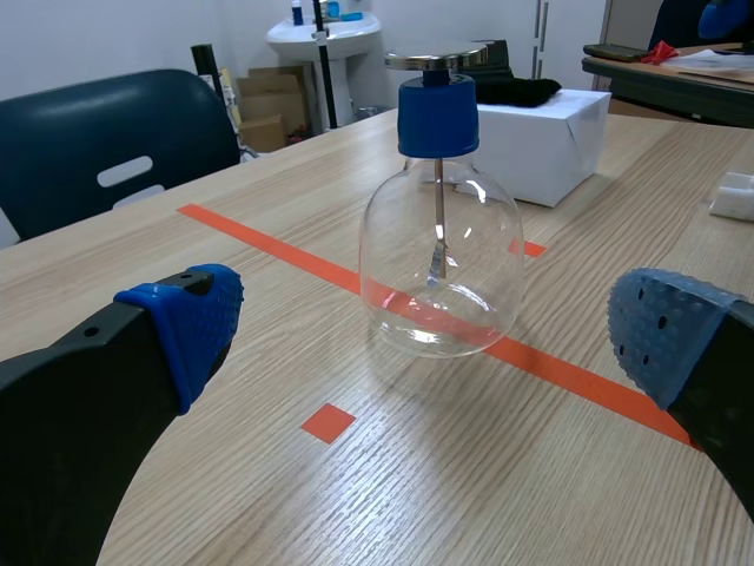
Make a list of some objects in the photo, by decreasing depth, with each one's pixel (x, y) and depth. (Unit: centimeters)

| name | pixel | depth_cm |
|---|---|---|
| cardboard box | [299, 72] | 233.1 |
| cardboard box | [265, 96] | 230.2 |
| cardboard box | [266, 133] | 224.1 |
| white sink | [346, 39] | 206.8 |
| red cloth | [662, 51] | 89.4 |
| dark blue plastic chair | [54, 145] | 68.2 |
| white box | [540, 155] | 39.7 |
| glass bottle with blue cap | [441, 242] | 22.5 |

